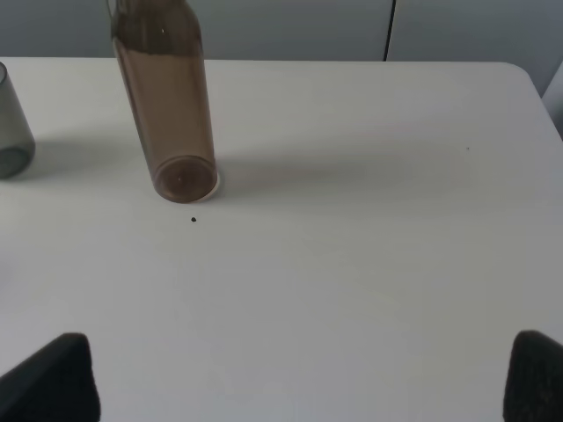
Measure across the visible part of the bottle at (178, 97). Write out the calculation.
True span ~ 5.9 cm
Endpoints: (130, 104), (207, 94)
Span in the image = sqrt((207 - 130)**2 + (104 - 94)**2) = 78 px
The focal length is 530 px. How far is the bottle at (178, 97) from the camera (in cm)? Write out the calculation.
Distance from the camera = focal length * true span / span in the image = 530 * 5.9 / 78 = 40.1 cm
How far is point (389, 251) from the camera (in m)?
0.472
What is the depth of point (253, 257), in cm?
46.1
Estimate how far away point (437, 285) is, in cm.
45.2
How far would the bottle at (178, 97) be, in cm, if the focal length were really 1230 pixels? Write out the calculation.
Distance from the camera = focal length * true span / span in the image = 1230 * 5.9 / 78 = 93.0 cm
